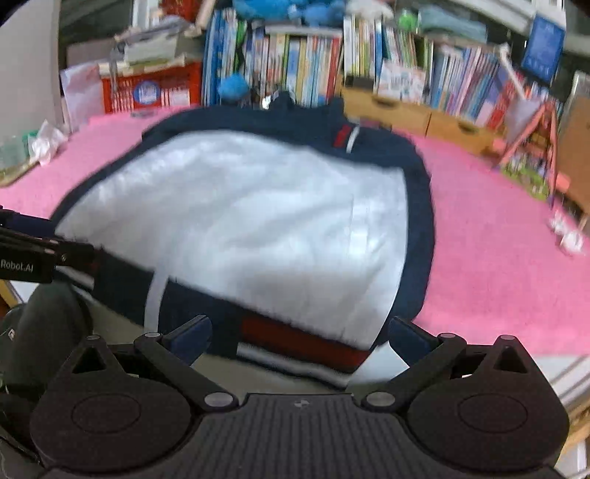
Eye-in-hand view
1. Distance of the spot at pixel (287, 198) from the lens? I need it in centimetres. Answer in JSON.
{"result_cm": 26.9}
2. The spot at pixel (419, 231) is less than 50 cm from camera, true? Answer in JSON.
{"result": true}
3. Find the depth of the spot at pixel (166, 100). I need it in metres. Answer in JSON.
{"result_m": 0.620}
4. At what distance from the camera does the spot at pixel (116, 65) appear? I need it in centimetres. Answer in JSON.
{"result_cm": 52.1}
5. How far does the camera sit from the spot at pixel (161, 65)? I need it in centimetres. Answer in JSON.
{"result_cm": 49.4}
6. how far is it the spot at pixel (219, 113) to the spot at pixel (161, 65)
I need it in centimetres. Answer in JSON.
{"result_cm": 26.3}
